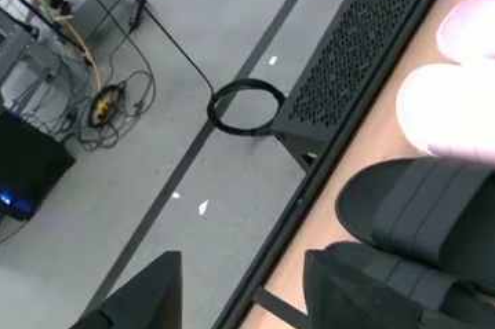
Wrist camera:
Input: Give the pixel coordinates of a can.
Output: not found
